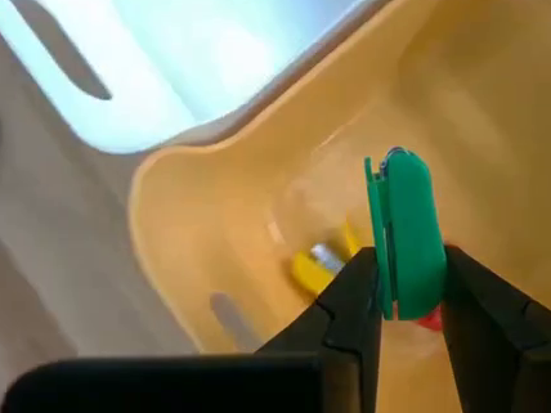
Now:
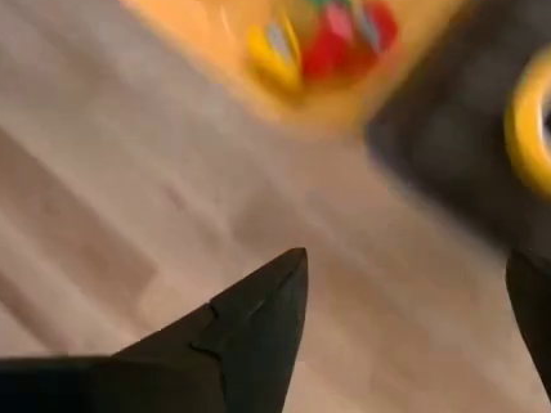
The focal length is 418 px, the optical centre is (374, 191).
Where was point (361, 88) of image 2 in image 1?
[411, 333]
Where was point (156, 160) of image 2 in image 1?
[156, 329]
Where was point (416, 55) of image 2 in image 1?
hidden
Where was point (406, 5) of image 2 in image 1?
[490, 246]
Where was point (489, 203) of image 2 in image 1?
out of view
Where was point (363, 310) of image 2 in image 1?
out of view
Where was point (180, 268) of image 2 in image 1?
out of view
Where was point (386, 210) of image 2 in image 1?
out of view
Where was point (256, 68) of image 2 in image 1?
[291, 281]
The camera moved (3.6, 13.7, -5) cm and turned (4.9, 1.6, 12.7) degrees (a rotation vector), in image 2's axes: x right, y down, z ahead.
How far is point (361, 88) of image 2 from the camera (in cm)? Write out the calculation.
Same point in image 1: (411, 333)
Lens distortion: small
With the camera's turn undone = (411, 333) rotated by (-4.9, -1.6, -12.7) degrees = (436, 363)
Parallax in y = 363 - 88 = 275 px
Pixels from centre = 363 - 191 = 172 px
Depth = (focal length * move down - pixels from centre * move ahead) / parallax = (418 * 13.7 - 172 * (-5)) / 275 = (5726.6 - (-860)) / 275 = 6586.6 / 275 = 24.0 cm
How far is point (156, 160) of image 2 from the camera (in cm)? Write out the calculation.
Same point in image 1: (156, 329)
Lens distortion: small
With the camera's turn undone = (156, 329) rotated by (-4.9, -1.6, -12.7) degrees = (174, 421)
Parallax in y = 421 - 160 = 261 px
Pixels from centre = 421 - 191 = 230 px
Depth = (focal length * move down - pixels from centre * move ahead) / parallax = (418 * 13.7 - 230 * (-5)) / 261 = (5726.6 - (-1150)) / 261 = 6876.6 / 261 = 26.3 cm
